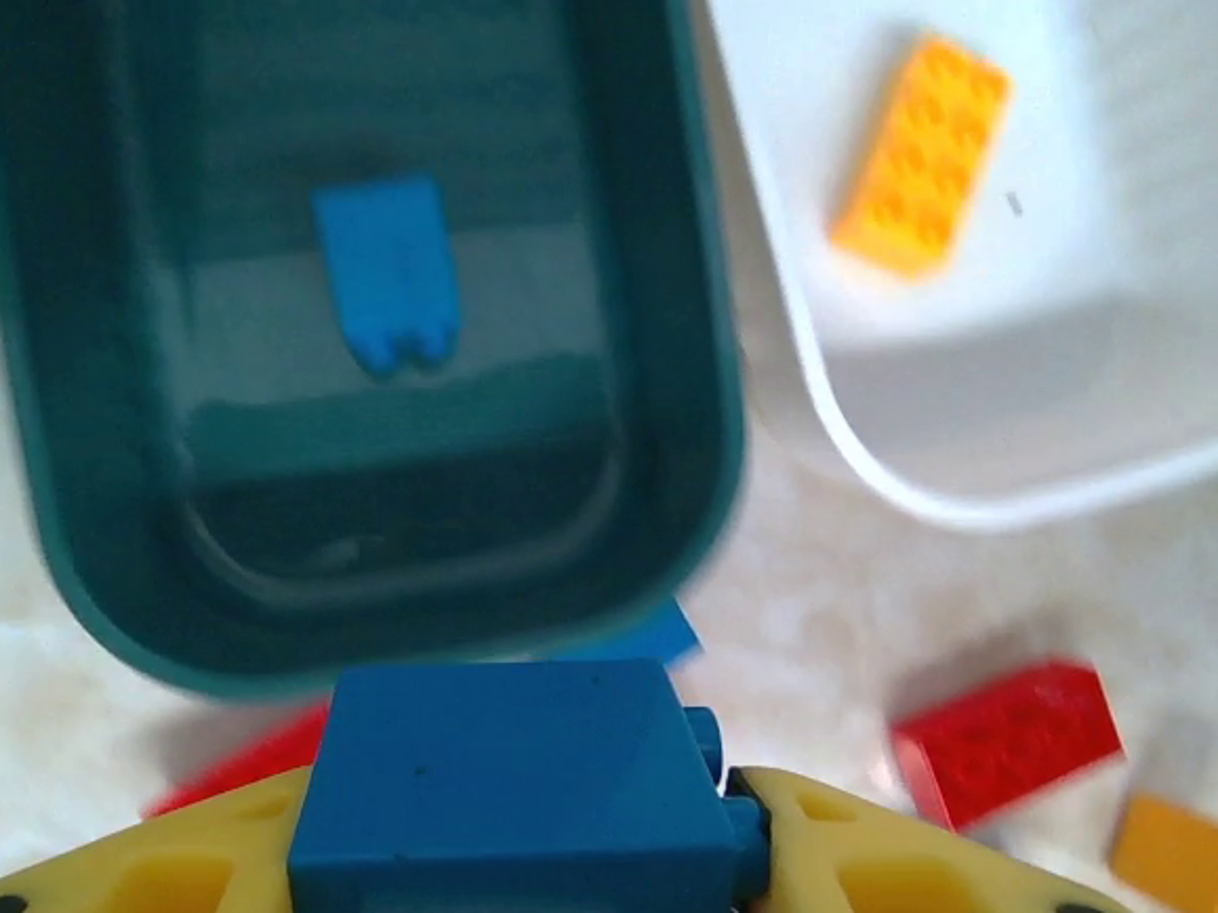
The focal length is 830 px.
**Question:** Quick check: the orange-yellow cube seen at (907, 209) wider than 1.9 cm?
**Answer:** yes

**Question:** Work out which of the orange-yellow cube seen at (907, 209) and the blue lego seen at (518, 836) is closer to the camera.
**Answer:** the blue lego

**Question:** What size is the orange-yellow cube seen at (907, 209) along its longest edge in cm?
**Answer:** ~6.7 cm

